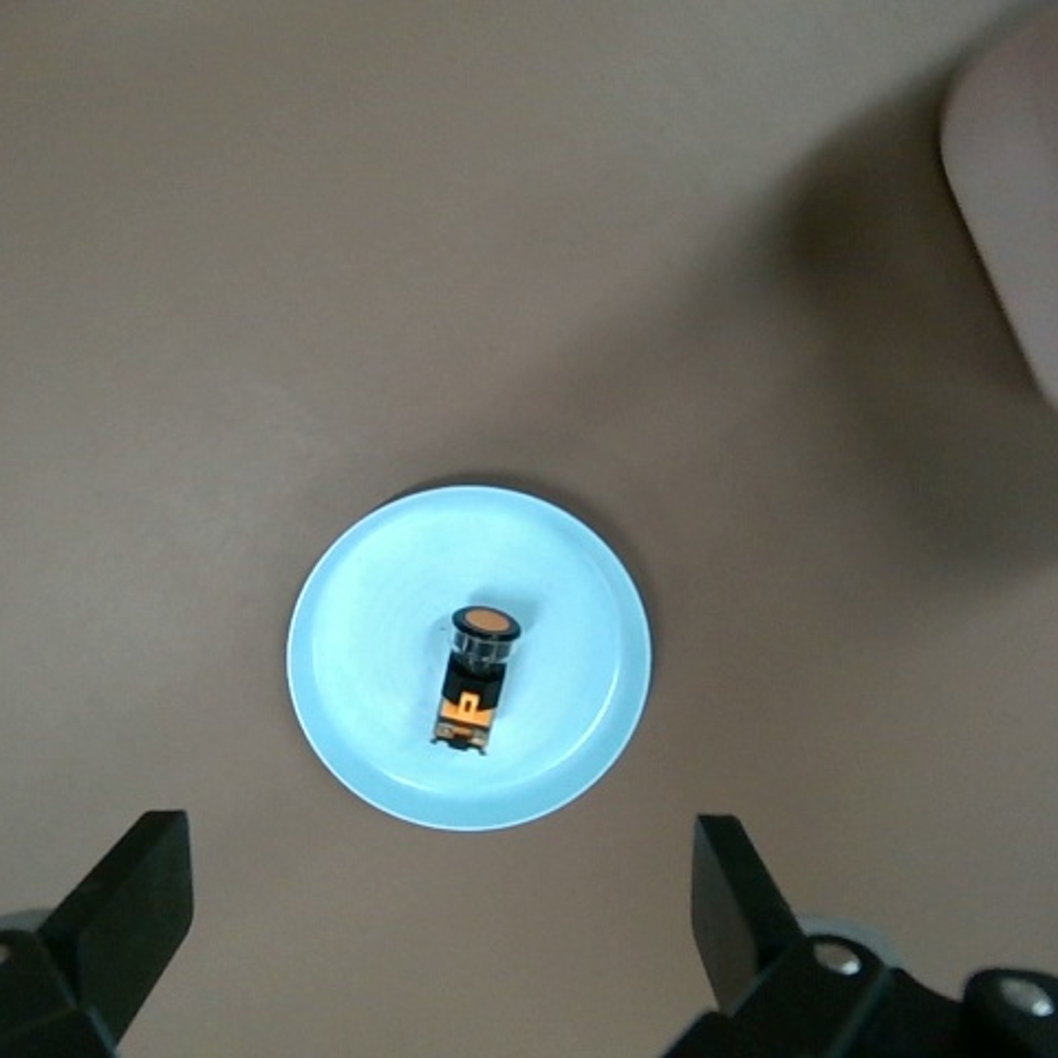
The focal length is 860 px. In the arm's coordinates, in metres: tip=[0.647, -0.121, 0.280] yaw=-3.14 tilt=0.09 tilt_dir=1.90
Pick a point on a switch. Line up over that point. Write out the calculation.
Switch: pixel (479, 675)
Going straight down, the gripper lands at: (460, 567)
Gap right in the picture ~ 0.009 m
Gap up in the picture ~ -0.049 m
Picture right, in the arm's axes = (cos(yaw), sin(yaw)) = (cos(-3.14), sin(-3.14)) = (-1.000, -0.002)
Picture up, in the arm's axes = (-sin(yaw), cos(yaw)) = (0.002, -1.000)
Move = gap right * picture right + gap up * picture up = 0.009 * (-1.000, -0.002) + (-0.049) * (0.002, -1.000) = (-0.009, 0.049) m
Target = tip + move = (0.647, -0.121) + (-0.009, 0.049) = (0.638, -0.072) m
Distance to move = sqrt((-0.009)**2 + 0.049**2) = 0.050 m
Lined up before moving (within 0.02 m)? 0.050 >= 0.02, so no
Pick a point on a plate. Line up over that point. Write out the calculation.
Plate: pixel (358, 706)
Going straight down, the gripper lands at: (460, 567)
Gap right in the picture ~ -0.056 m
Gap up in the picture ~ -0.074 m
Picture right, in the arm's axes = (cos(yaw), sin(yaw)) = (cos(-3.14), sin(-3.14)) = (-1.000, -0.002)
Picture up, in the arm's axes = (-sin(yaw), cos(yaw)) = (0.002, -1.000)
Move = gap right * picture right + gap up * picture up = -0.056 * (-1.000, -0.002) + (-0.074) * (0.002, -1.000) = (0.056, 0.074) m
Target = tip + move = (0.647, -0.121) + (0.056, 0.074) = (0.703, -0.047) m
Distance to move = sqrt(0.056**2 + 0.074**2) = 0.093 m
Lined up before moving (within 0.02 m)? 0.093 >= 0.02, so no
